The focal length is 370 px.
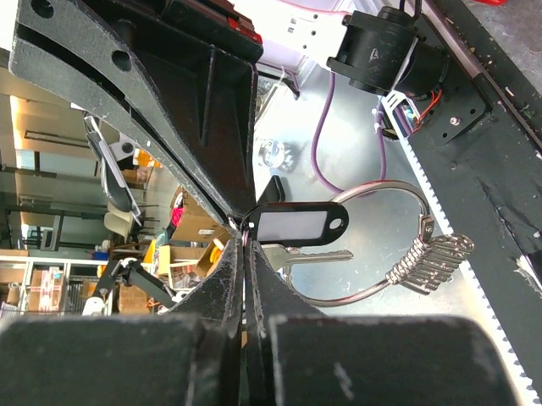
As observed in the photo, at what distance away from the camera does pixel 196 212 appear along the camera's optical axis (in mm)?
2846

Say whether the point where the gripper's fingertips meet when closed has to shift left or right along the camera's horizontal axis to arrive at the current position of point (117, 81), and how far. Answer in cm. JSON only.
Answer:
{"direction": "left", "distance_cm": 5.2}

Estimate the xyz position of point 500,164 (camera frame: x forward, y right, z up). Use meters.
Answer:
(0.399, 0.242, 0.041)

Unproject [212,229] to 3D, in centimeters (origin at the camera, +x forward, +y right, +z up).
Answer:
(297.6, -48.8, -21.9)

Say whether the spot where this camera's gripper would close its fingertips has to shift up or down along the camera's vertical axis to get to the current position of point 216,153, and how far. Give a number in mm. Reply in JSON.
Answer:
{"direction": "up", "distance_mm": 39}

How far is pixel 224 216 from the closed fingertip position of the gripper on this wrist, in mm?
15

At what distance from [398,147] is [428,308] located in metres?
0.221

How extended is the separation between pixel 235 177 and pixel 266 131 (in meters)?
0.773

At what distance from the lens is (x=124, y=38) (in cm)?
14.1

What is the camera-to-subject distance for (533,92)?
15.25 inches

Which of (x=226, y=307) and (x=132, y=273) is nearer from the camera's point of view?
(x=226, y=307)

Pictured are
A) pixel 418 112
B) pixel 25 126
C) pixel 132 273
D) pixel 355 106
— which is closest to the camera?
pixel 418 112

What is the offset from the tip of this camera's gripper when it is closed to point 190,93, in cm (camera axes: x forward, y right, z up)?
(1.6, -2.6, 6.8)

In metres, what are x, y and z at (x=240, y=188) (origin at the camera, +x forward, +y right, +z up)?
(0.155, -0.013, 0.006)

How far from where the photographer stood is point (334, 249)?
2.050 ft

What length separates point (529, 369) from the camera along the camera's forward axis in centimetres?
35.0

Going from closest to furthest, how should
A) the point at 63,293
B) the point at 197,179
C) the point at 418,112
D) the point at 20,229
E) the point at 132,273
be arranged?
1. the point at 197,179
2. the point at 418,112
3. the point at 132,273
4. the point at 63,293
5. the point at 20,229

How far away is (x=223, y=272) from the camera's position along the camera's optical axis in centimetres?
10.3

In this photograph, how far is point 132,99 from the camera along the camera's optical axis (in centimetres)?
14.6

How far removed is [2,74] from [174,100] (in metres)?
5.182

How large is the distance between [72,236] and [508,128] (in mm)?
5453

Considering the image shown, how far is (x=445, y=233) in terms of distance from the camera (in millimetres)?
445

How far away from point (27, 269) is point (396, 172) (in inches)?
134.63

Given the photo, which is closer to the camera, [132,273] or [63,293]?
[132,273]

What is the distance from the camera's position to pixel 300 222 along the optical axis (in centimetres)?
16.3

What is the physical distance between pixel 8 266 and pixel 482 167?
11.931 ft

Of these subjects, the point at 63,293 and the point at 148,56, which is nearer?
the point at 148,56
